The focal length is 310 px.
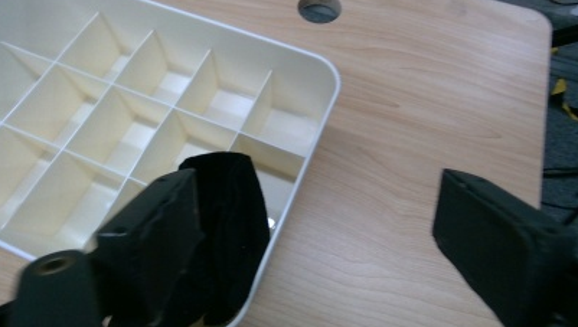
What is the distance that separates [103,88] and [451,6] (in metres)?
0.369

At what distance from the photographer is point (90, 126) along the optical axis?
242 mm

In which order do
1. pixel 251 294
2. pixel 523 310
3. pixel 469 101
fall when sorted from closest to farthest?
pixel 523 310, pixel 251 294, pixel 469 101

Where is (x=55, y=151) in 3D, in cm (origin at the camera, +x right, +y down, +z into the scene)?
(-19.4, -1.0, 25.7)

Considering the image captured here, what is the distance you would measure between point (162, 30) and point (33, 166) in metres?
0.163

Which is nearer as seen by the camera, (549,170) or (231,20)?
(231,20)

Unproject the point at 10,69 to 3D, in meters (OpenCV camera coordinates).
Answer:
(-0.250, -0.084, 0.279)

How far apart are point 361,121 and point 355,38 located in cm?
10.2

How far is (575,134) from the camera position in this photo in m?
1.017

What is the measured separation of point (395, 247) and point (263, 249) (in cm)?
11.5

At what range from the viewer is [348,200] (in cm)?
26.4

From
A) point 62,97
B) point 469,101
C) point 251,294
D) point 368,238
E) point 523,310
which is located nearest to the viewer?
point 523,310

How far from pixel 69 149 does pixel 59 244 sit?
7.8cm

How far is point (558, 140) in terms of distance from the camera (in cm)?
100.8

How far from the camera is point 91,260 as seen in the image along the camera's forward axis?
0.064 meters

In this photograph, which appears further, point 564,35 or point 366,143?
point 564,35

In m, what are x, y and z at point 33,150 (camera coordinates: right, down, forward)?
(-0.219, -0.011, 0.266)

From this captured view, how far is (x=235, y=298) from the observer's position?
0.583 feet

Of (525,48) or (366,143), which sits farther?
(525,48)

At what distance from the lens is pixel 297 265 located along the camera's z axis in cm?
24.4

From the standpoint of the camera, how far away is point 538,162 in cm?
27.9

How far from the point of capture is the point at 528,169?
0.277 metres
